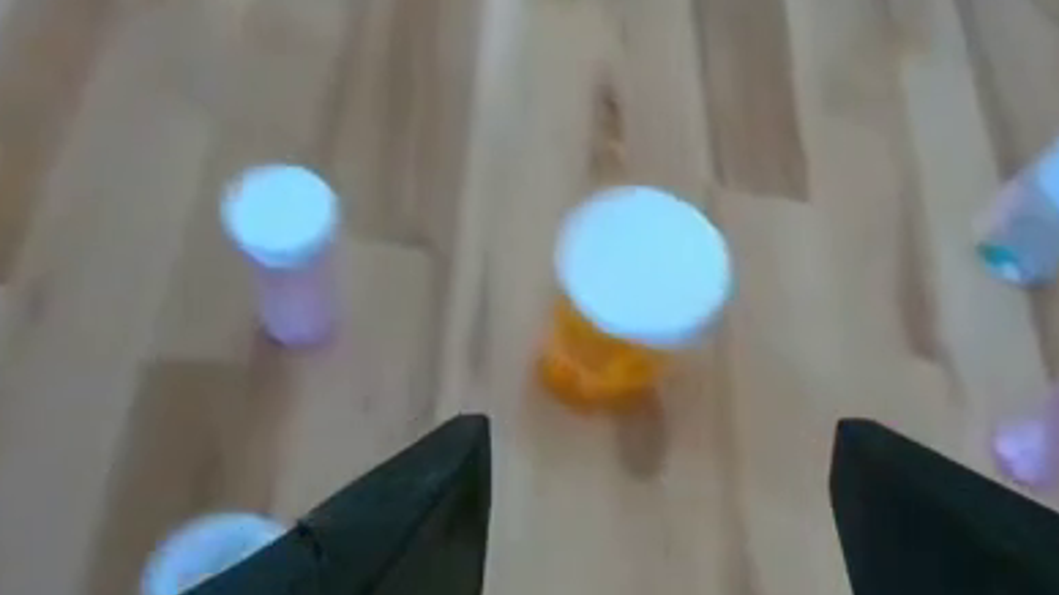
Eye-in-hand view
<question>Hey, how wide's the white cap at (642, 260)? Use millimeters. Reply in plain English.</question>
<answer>roughly 47 mm</answer>
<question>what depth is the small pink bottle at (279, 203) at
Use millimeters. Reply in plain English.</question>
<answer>Roughly 224 mm from the viewpoint.</answer>
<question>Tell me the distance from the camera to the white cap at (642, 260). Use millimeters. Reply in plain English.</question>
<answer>The depth is 233 mm.</answer>
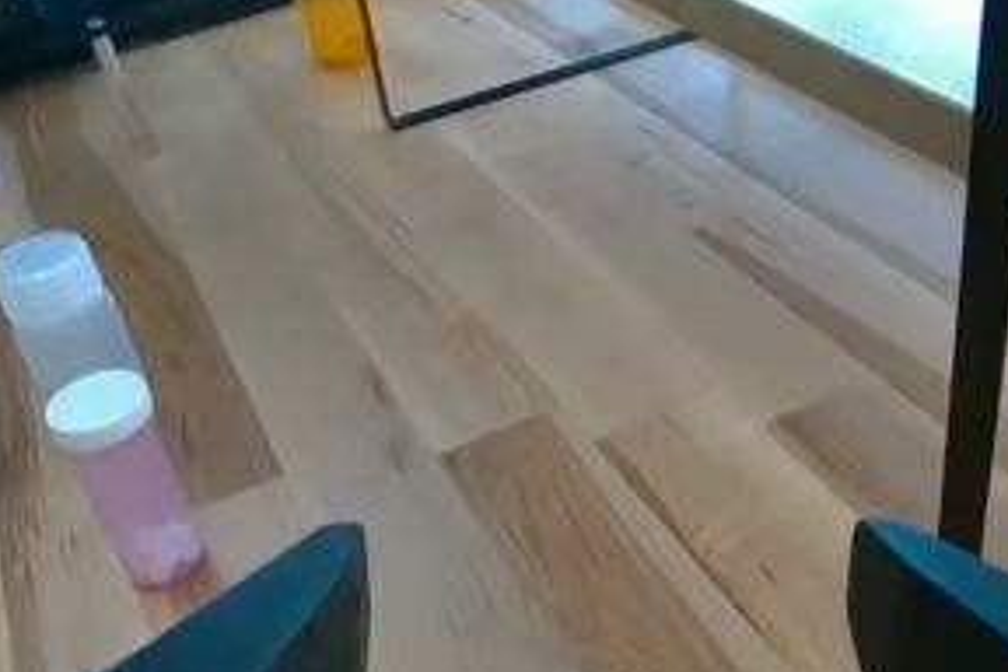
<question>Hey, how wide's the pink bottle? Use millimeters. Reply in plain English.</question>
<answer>roughly 23 mm</answer>
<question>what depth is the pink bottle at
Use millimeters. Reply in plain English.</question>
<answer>Roughly 294 mm from the viewpoint.</answer>
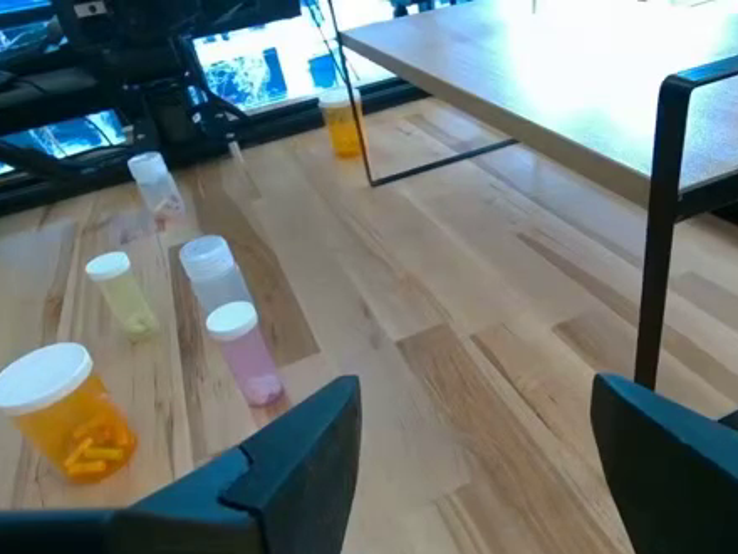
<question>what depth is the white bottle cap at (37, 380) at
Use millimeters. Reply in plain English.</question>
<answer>Roughly 264 mm from the viewpoint.</answer>
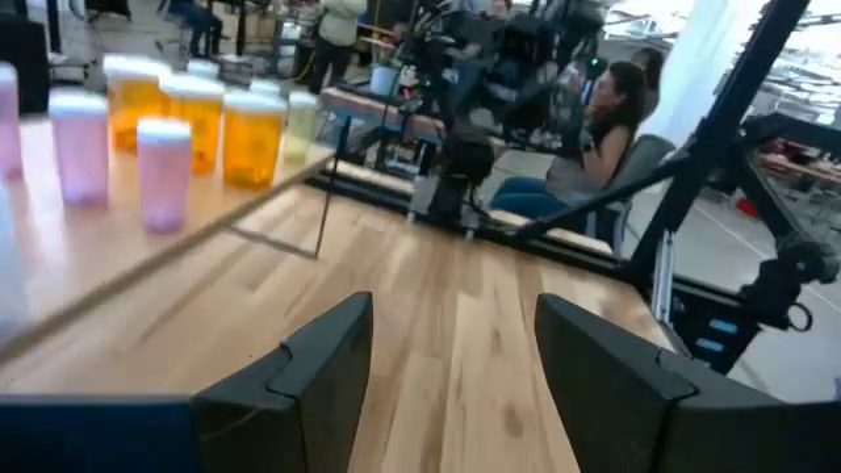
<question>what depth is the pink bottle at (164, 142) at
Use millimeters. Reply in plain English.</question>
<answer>Roughly 232 mm from the viewpoint.</answer>
